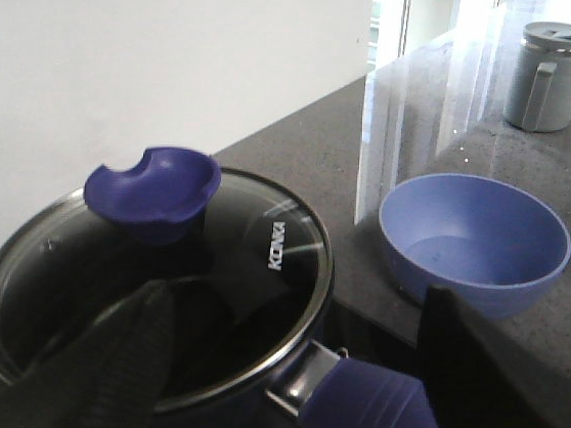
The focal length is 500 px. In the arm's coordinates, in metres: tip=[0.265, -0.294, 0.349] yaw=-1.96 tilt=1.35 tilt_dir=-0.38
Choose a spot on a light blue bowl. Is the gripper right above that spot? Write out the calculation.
Light blue bowl: pixel (475, 236)
Where the gripper would land: below the picture
Gap right in the picture ~ 0.169 m
Gap up in the picture ~ 0.289 m
Picture right, in the arm's axes = (cos(yaw), sin(yaw)) = (cos(-1.96), sin(-1.96)) = (-0.379, -0.925)
Picture up, in the arm's axes = (-sin(yaw), cos(yaw)) = (0.925, -0.379)
Move = gap right * picture right + gap up * picture up = 0.169 * (-0.379, -0.925) + 0.289 * (0.925, -0.379) = (0.203, -0.266) m
Target = tip + move = (0.265, -0.294) + (0.203, -0.266) = (0.468, -0.560) m
Length of the move = sqrt(0.203**2 + (-0.266)**2) = 0.335 m
Lined up (within 0.02 m)? 0.335 >= 0.02, so no
